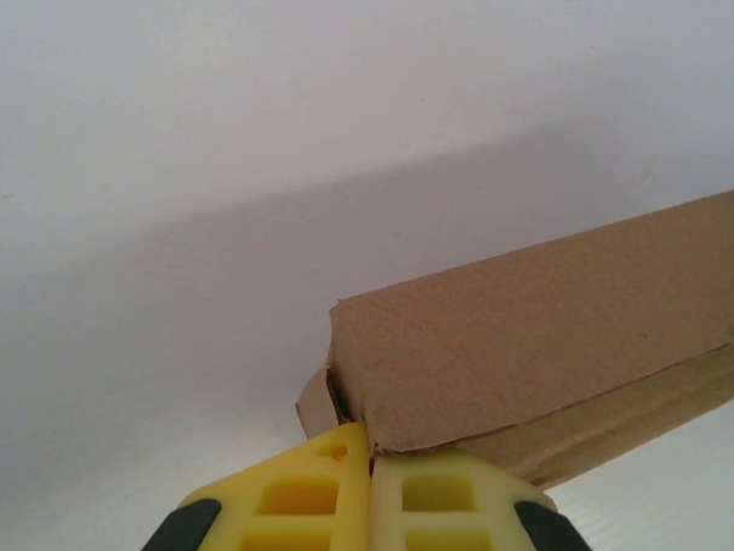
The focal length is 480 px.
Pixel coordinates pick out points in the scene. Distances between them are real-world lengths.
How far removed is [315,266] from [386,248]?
3.3 centimetres

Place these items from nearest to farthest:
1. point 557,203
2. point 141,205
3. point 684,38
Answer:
point 141,205 < point 557,203 < point 684,38

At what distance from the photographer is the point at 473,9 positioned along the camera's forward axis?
0.255 m

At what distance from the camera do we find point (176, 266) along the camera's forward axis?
19.1cm

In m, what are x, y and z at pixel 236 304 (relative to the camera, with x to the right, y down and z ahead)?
(-0.053, 0.012, 0.193)

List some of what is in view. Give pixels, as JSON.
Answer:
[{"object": "paper box", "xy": [552, 332]}]

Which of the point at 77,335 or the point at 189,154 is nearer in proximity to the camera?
the point at 77,335

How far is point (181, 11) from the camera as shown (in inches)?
8.47

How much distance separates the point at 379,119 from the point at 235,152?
69mm

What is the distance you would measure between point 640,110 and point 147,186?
261 millimetres

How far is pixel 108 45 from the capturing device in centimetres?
20.3

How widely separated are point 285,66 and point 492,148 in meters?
0.108

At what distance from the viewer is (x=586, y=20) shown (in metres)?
0.273

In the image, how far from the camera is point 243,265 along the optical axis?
197mm

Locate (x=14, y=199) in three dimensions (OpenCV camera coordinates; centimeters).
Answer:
(-13.6, -2.9, 18.2)

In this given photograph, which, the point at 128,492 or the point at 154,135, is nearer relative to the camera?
the point at 128,492

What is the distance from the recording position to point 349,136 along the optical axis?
22.1 centimetres

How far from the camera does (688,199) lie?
0.261m
